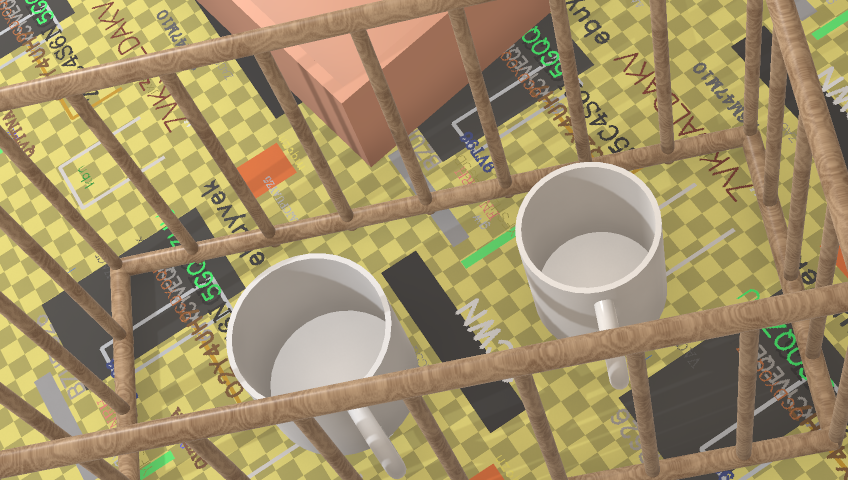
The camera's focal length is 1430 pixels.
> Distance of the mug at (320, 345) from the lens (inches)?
Looks like 31.9 inches.
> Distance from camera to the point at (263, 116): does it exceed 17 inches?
Yep
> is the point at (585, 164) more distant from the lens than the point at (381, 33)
Nope
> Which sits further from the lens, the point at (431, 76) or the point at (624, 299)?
The point at (431, 76) is deeper.
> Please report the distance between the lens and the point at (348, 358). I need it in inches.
The depth is 31.6 inches.
